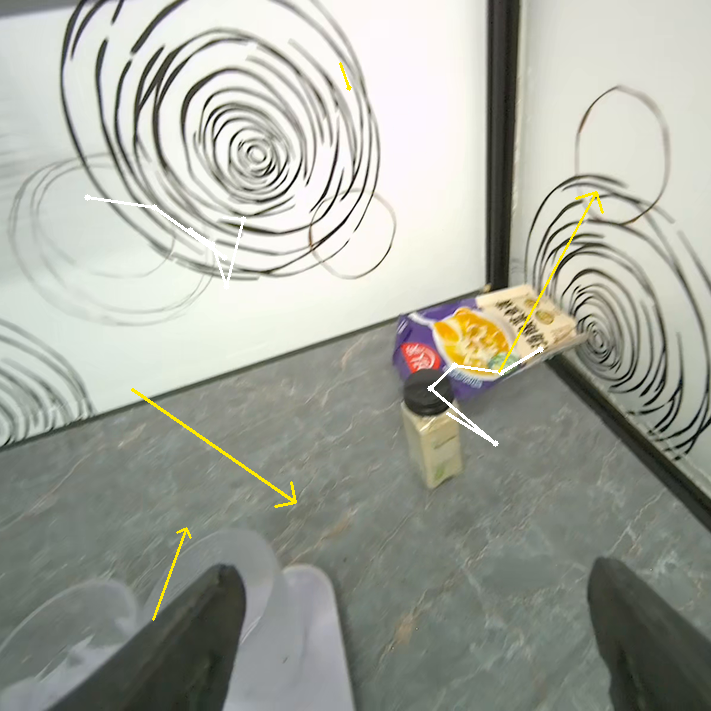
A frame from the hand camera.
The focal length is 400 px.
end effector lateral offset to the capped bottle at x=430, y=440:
Right by 1.8 centimeters
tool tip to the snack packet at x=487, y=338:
43.1 centimeters
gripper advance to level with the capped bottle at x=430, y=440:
20.8 centimeters
